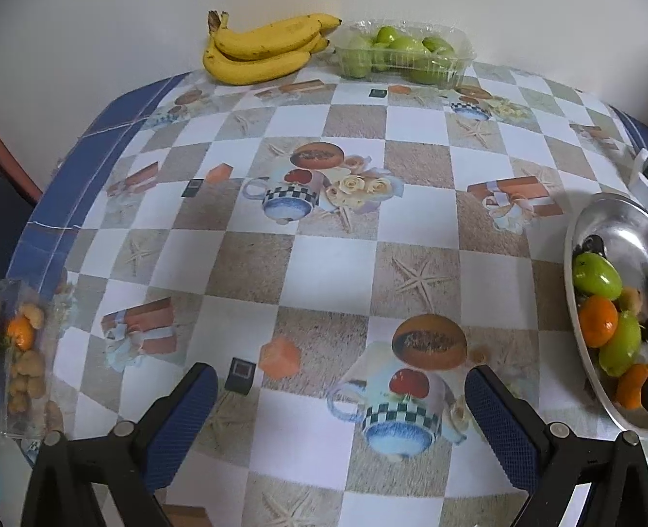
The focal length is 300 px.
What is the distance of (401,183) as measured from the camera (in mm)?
256

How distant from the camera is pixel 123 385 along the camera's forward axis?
202 millimetres

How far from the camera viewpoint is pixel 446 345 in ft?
0.62

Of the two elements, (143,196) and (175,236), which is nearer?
(175,236)

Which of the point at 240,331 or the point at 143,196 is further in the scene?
the point at 143,196

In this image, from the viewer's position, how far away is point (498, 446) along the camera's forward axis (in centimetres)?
7.0

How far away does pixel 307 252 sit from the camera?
0.24 metres

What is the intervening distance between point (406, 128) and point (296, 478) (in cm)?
33.3

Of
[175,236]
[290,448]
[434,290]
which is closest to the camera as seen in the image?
[290,448]

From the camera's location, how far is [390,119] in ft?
0.98

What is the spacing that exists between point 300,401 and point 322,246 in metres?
0.12

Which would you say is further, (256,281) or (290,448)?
(256,281)

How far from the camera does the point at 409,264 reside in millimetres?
220

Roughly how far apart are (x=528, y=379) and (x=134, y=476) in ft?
0.75

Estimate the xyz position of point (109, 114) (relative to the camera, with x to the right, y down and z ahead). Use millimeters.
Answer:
(-474, -333, 470)

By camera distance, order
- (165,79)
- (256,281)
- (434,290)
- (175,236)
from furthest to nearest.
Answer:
(165,79) > (175,236) > (256,281) > (434,290)

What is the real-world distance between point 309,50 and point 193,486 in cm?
54.5

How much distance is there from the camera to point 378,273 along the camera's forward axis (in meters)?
0.22

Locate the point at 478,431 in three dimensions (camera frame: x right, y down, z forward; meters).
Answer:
(0.102, 0.112, 0.156)

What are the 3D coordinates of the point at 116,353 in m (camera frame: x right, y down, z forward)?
(-0.192, 0.079, 0.217)

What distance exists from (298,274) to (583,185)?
32.6 centimetres

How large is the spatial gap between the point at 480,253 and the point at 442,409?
12.4 centimetres

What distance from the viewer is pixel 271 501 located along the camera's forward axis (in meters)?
0.15
